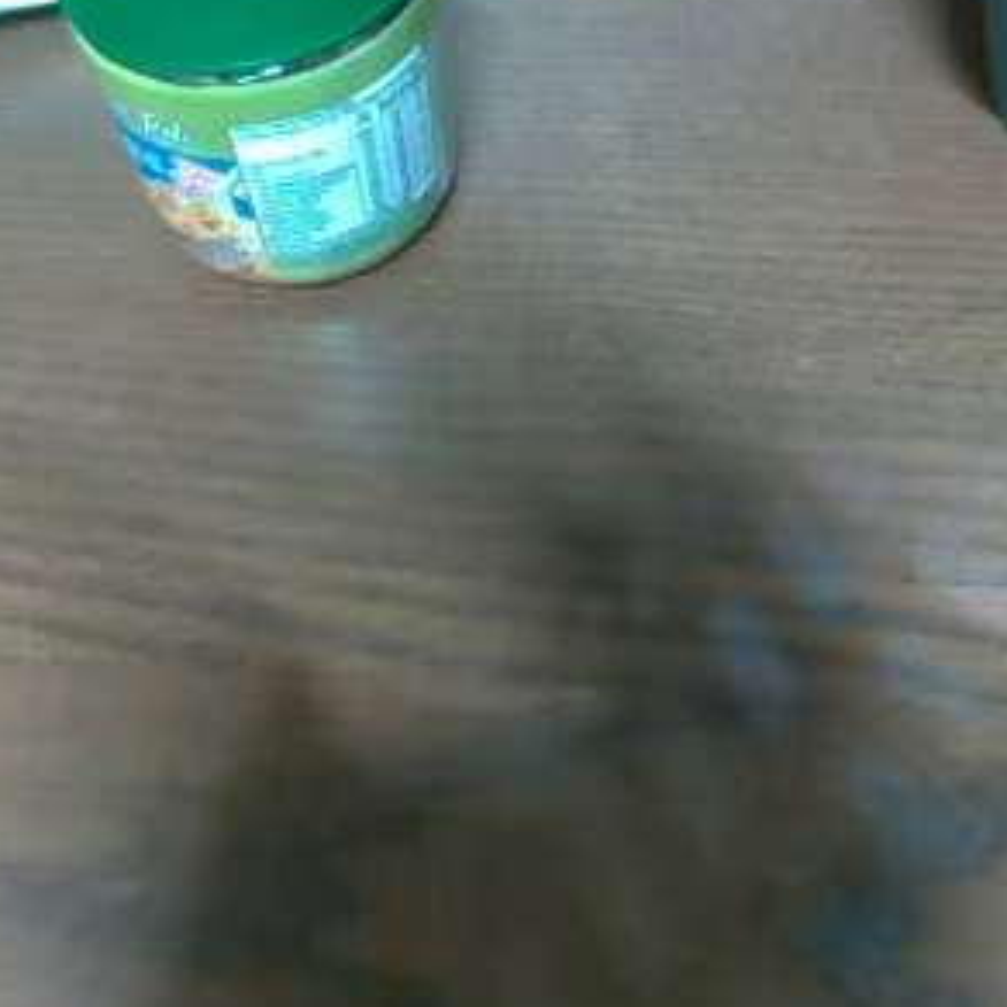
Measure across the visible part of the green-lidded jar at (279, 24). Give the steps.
True size ≈ 6.1 cm
Endpoints: (85, 42), (435, 11)
Size in the image = √((435 − 85)² + (42 − 11)²) = 351 px
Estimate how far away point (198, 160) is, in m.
0.20
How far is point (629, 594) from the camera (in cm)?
19.7
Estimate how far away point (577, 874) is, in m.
0.17
